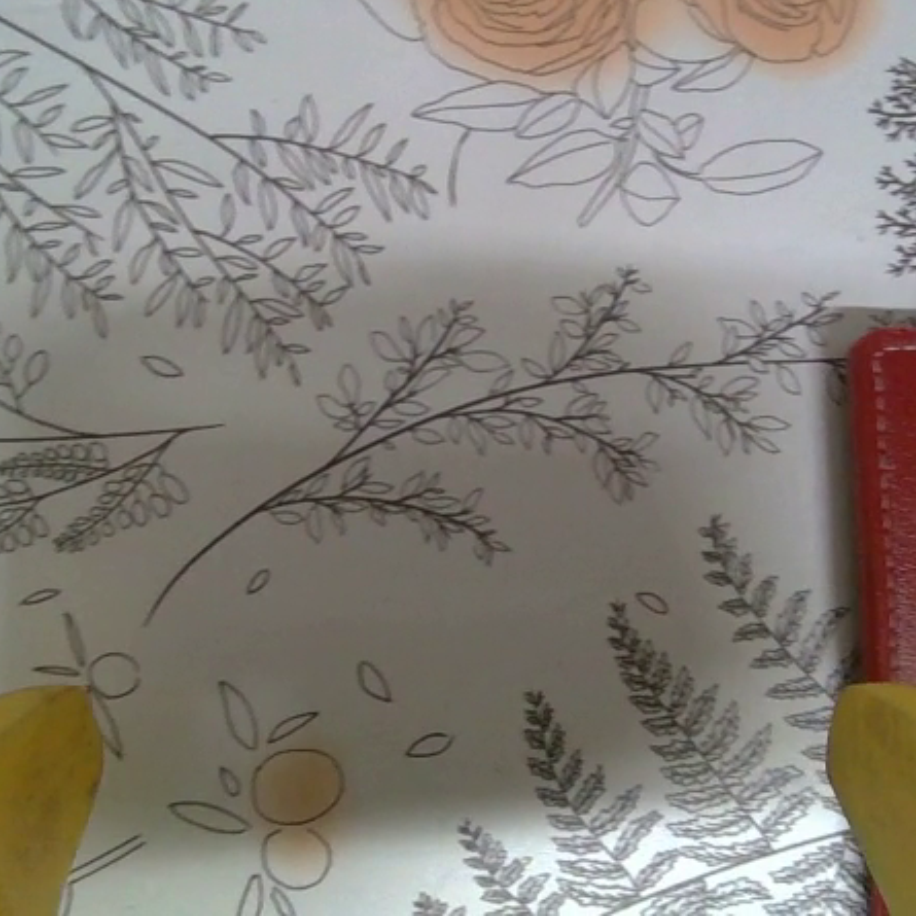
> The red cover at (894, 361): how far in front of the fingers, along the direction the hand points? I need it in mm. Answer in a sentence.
Measured along the approach axis, the fingertips are short of the red cover at (894, 361) by 42 mm.
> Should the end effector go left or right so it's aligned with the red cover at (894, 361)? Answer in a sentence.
Relative to my fingers, the red cover at (894, 361) is on my right.
